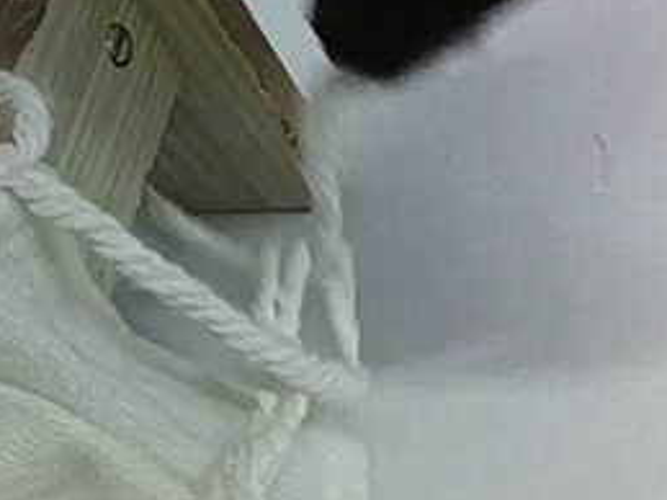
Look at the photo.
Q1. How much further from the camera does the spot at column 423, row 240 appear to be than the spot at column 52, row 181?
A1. 12.3 cm

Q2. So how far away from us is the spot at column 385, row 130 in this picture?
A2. 27.8 cm

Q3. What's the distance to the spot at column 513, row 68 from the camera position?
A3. 27.2 cm

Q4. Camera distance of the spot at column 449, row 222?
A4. 25.3 cm

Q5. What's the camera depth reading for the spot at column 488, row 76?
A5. 27.5 cm

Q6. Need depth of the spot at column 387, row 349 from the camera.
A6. 24.0 cm

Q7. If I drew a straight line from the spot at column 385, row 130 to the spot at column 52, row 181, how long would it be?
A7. 16.1 cm

